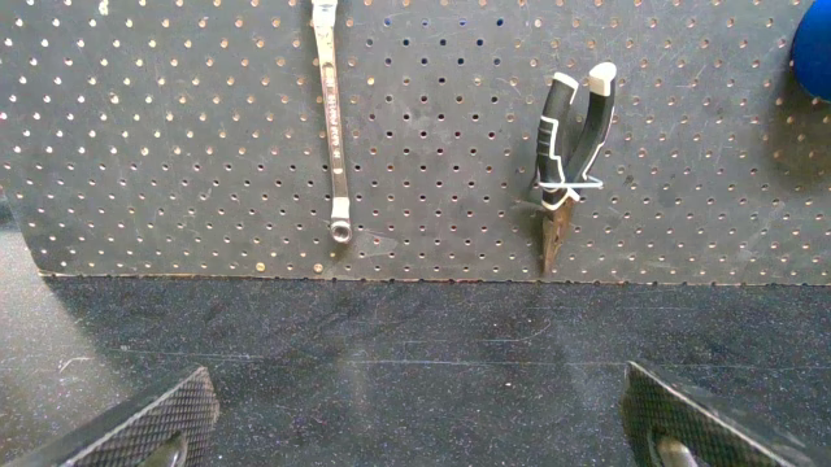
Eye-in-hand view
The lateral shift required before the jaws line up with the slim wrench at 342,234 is 7.0 centimetres to the left.
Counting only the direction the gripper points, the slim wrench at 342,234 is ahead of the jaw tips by 24.1 centimetres.
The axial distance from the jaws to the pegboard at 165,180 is 24.4 centimetres.
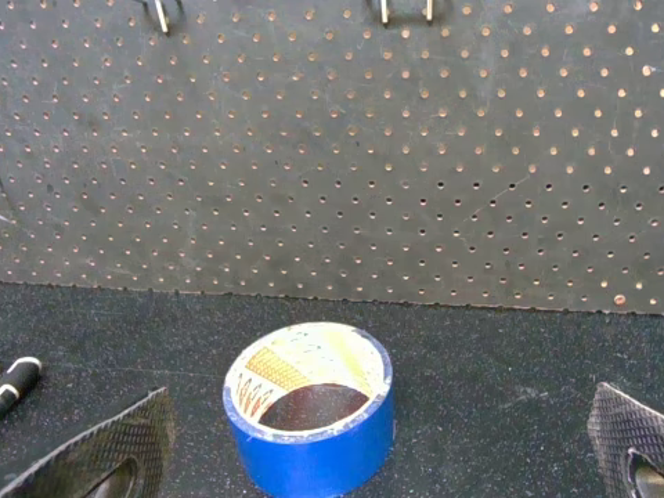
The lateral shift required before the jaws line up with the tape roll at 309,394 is 5.1 centimetres to the left.
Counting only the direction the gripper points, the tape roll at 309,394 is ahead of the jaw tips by 14.5 centimetres.
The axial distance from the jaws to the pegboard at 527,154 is 24.0 centimetres.
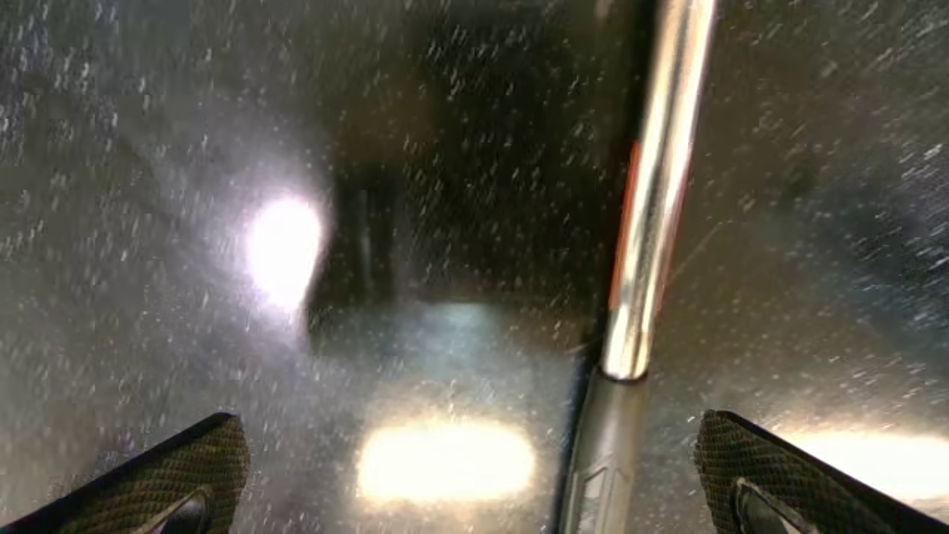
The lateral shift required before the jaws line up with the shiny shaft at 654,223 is 3.6 centimetres to the right.
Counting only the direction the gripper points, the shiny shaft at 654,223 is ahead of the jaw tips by 1.9 centimetres.
